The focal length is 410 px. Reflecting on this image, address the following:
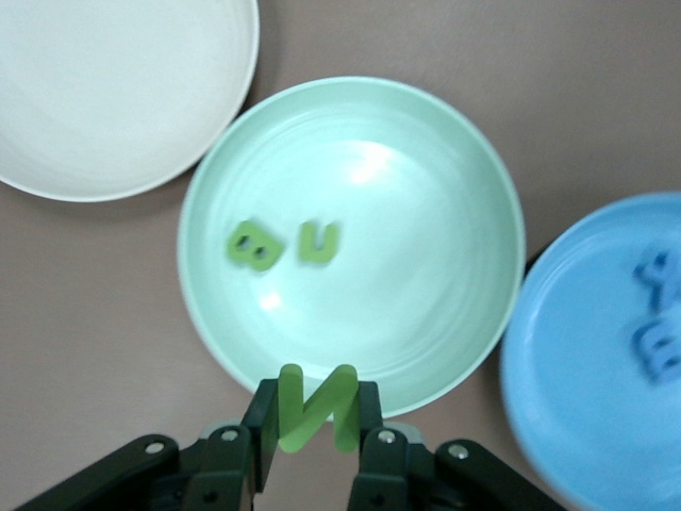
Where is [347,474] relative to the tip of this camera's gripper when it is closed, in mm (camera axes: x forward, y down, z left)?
(102, 77, -13)

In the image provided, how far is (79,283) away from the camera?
264 millimetres

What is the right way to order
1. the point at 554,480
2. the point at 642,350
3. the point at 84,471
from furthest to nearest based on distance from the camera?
1. the point at 642,350
2. the point at 554,480
3. the point at 84,471

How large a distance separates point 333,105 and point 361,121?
0.064ft

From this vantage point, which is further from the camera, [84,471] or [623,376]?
[623,376]

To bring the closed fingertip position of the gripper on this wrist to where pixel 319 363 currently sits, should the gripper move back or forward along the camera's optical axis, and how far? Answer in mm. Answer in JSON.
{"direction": "forward", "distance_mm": 90}

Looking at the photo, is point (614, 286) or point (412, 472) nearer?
point (412, 472)

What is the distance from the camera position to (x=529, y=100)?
264 millimetres

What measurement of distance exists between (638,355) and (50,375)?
14.71 inches

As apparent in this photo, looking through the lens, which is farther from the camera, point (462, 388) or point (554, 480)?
point (462, 388)

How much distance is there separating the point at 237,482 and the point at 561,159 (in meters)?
0.27

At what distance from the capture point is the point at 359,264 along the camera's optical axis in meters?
0.26

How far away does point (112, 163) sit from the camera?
25.4 cm

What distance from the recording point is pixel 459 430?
0.27 meters

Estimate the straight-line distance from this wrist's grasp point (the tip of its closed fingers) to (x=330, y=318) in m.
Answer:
0.10

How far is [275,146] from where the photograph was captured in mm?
251

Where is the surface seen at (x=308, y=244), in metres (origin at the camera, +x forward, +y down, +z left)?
(0.256, -0.010, 0.022)

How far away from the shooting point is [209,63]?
0.846 feet

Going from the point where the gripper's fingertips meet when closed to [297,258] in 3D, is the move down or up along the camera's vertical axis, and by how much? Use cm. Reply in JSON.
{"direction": "up", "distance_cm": 6.3}

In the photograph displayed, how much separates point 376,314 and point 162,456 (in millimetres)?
168

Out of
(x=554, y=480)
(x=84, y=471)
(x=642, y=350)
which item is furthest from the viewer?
(x=642, y=350)

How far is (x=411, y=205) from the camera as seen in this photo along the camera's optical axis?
25.8 centimetres

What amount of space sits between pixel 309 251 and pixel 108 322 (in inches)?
5.46

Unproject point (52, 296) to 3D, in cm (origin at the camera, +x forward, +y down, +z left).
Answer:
(26.4, 2.3, 18.8)

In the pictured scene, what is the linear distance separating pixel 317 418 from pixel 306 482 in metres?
0.15

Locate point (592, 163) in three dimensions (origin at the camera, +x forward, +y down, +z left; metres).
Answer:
(0.265, -0.063, -0.161)

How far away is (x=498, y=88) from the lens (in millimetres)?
264
